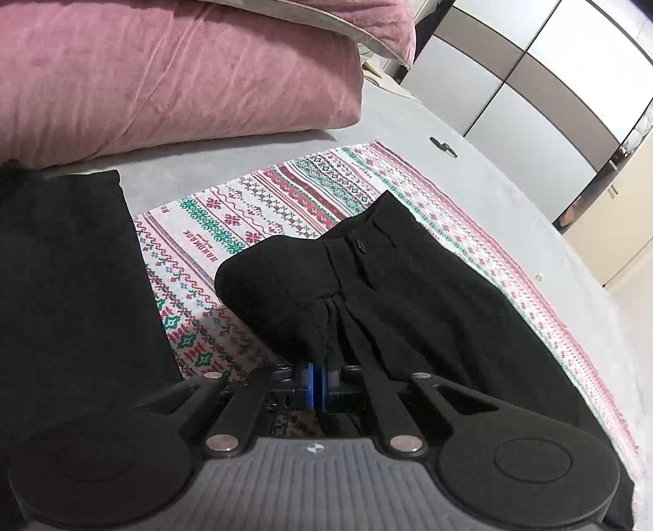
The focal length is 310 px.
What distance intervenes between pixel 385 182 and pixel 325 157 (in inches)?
4.19

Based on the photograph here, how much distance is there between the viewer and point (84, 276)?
0.538 ft

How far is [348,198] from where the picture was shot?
0.403m

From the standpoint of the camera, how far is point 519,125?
1501mm

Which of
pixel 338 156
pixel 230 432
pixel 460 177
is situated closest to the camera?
pixel 230 432

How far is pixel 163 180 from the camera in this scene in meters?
0.277

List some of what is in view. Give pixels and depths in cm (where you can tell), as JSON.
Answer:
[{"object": "wardrobe", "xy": [533, 70], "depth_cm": 128.6}, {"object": "grey bedspread", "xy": [512, 195]}, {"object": "patterned cloth", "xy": [249, 212], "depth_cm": 30.4}]

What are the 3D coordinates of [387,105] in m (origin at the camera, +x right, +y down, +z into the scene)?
(0.196, -0.502, 0.870)

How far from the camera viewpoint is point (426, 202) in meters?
0.497

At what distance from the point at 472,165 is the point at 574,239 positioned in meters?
1.734

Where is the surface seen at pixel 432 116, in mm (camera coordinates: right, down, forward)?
(456, -640, 1164)

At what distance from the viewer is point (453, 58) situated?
1.552 m

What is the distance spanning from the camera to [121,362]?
14.6cm

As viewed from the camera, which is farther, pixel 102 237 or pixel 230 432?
pixel 102 237

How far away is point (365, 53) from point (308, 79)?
118.4 cm

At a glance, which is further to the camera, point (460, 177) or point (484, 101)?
point (484, 101)

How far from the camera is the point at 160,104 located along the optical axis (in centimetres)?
23.6

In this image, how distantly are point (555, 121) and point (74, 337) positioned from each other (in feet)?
7.161
